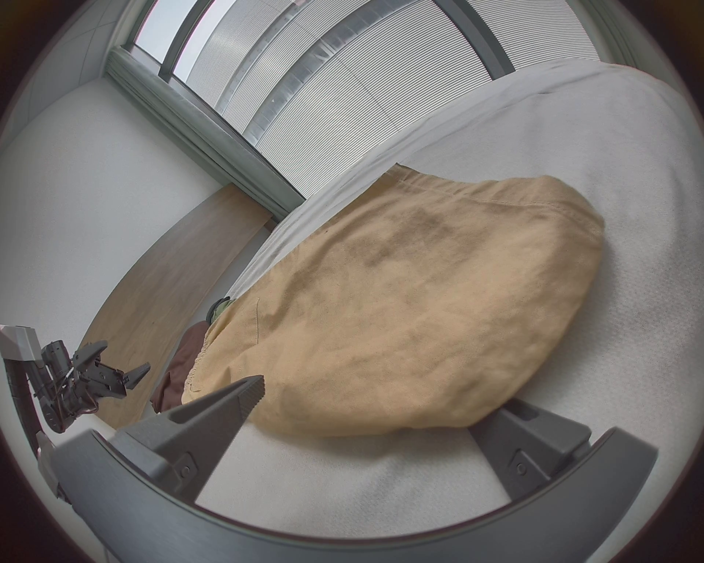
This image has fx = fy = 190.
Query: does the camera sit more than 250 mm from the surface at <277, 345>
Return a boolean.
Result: False
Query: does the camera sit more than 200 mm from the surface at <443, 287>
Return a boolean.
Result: False
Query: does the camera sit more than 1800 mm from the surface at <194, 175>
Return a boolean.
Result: False
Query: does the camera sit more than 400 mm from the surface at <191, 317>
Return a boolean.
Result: True
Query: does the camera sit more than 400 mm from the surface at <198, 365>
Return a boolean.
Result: False
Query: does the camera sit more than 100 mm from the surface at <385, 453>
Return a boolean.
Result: False
